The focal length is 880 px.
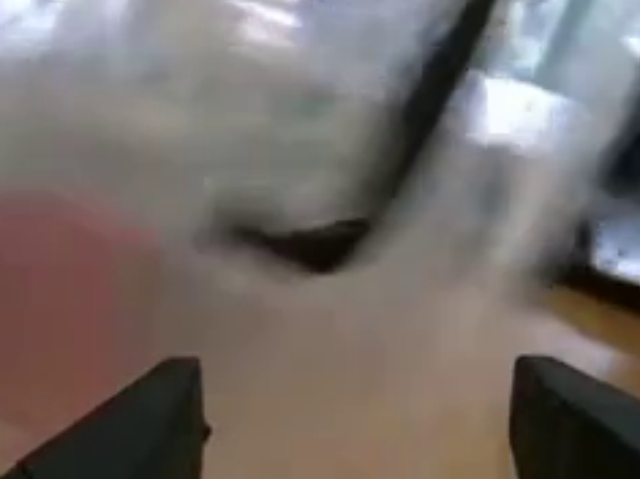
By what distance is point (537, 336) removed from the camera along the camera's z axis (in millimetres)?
470

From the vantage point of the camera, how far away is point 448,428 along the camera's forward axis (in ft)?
1.28

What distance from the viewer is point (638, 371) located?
470 mm

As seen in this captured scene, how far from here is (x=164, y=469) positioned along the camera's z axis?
79 mm

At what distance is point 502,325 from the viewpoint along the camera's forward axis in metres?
0.47
